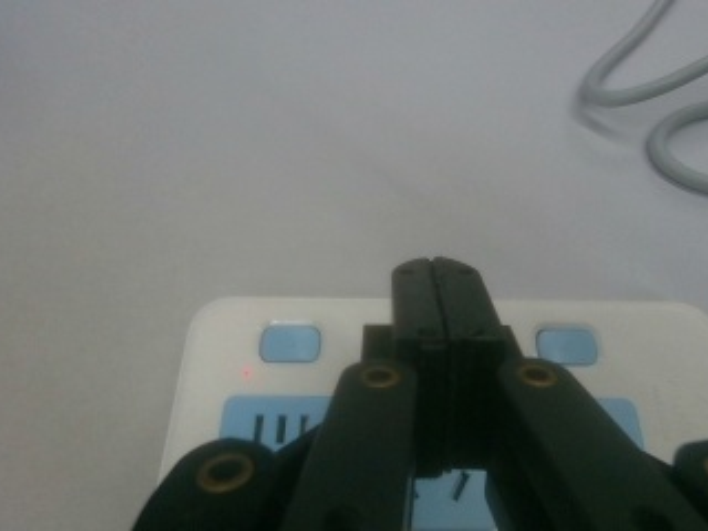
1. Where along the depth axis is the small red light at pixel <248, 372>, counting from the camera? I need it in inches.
5.7 inches or so.
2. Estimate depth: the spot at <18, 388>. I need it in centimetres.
Around 17.5 centimetres.
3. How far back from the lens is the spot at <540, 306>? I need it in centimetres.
About 14.9 centimetres from the camera.
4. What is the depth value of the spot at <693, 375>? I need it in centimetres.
It's roughly 13.7 centimetres from the lens.
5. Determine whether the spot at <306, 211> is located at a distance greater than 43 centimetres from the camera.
Nope.
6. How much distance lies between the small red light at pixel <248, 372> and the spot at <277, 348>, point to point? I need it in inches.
They're about 0.4 inches apart.
